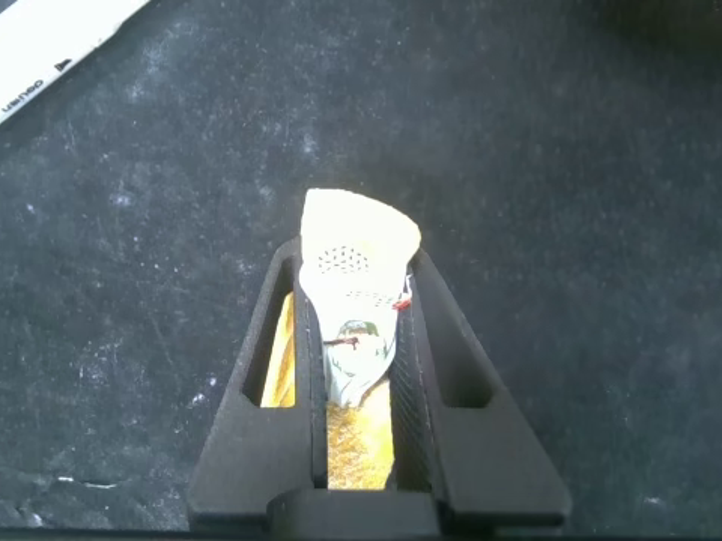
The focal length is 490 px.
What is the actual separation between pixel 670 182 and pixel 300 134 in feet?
0.340

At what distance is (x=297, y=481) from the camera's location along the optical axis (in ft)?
0.233

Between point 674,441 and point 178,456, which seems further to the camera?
point 674,441

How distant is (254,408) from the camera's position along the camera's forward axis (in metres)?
0.082

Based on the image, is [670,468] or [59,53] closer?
[59,53]

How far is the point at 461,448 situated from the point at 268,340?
4.2cm

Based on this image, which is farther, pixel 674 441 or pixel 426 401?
pixel 674 441

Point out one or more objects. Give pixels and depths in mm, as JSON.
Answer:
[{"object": "small yellow pack", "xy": [351, 293], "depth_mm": 100}]

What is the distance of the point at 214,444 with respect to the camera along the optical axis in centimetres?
7.5

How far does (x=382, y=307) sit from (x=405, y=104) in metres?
0.062

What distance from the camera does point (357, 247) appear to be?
0.340ft

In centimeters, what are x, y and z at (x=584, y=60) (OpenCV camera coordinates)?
(6.0, -5.7, 13.9)

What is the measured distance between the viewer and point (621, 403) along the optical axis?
146mm

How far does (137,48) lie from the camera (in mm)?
122

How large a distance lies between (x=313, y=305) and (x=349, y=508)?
0.045 m

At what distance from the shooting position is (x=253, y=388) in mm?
87

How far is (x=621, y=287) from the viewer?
0.473 feet

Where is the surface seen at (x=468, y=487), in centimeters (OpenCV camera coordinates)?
(1.5, 3.1, 7.1)
